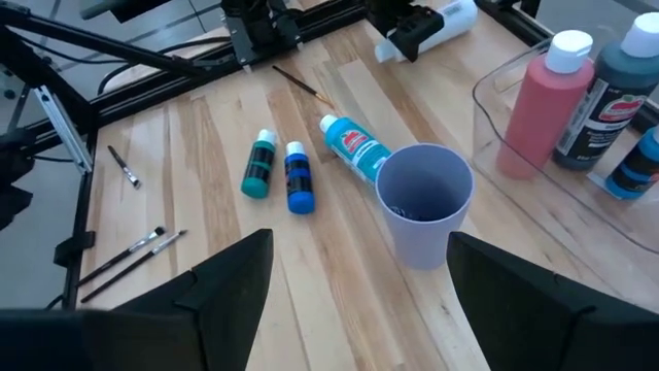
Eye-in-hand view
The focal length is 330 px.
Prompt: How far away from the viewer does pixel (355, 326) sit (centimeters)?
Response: 34.1

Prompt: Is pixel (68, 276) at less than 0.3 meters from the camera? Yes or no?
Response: no

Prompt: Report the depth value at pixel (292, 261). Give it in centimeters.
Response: 39.6

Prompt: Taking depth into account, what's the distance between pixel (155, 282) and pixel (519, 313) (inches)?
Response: 17.5

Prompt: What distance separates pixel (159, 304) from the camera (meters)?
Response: 0.060

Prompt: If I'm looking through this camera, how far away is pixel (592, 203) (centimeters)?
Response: 35.6

